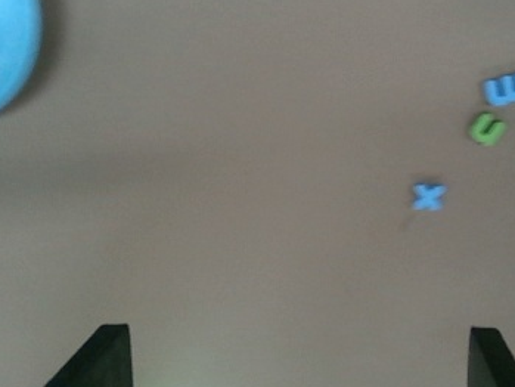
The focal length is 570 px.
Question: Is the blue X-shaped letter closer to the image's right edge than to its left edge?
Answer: Yes.

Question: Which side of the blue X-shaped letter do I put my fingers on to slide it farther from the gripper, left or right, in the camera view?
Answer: Left.

